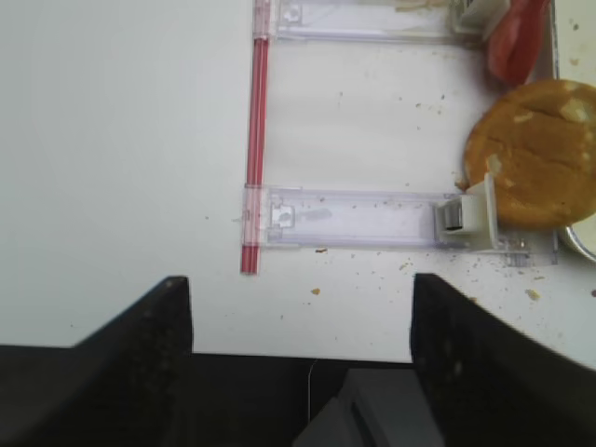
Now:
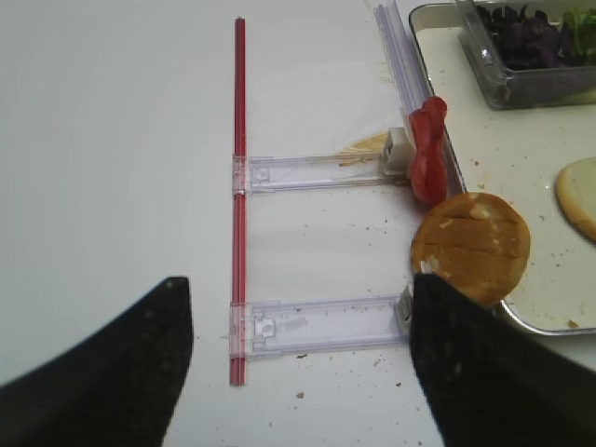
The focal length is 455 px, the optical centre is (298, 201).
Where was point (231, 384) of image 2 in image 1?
[242, 272]
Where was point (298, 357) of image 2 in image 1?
[317, 251]
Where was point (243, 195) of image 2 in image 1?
[266, 41]
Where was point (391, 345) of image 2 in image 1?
[422, 249]
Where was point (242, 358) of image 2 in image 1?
[255, 246]
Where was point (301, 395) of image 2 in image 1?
[316, 291]
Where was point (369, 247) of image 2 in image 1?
[416, 130]
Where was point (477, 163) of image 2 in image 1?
[576, 27]
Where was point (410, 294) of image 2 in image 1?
[460, 206]
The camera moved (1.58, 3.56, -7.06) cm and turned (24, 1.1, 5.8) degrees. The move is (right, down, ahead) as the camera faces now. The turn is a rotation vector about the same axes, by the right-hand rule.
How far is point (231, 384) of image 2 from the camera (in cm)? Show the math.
Match in image 1: (242, 272)
Lens distortion: small
Without the rotation = (242, 272) rotated by (-24, -1.1, -5.8) degrees = (242, 503)
Disparity in y = 503 - 384 = 119 px
Pixels from centre = 503 - 201 = 302 px
Depth = (focal length * move down - pixels from centre * move ahead) / disparity = (455 * 3.56 - 302 * (-7.06)) / 119 = (1619.8 - (-2132.12)) / 119 = 3751.92 / 119 = 31.5 cm
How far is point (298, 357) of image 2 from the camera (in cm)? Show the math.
Match in image 1: (317, 251)
Lens distortion: small
Without the rotation = (317, 251) rotated by (-24, -1.1, -5.8) degrees = (327, 464)
Disparity in y = 464 - 357 = 107 px
Pixels from centre = 464 - 201 = 263 px
Depth = (focal length * move down - pixels from centre * move ahead) / disparity = (455 * 3.56 - 263 * (-7.06)) / 107 = (1619.8 - (-1856.78)) / 107 = 3476.58 / 107 = 32.5 cm
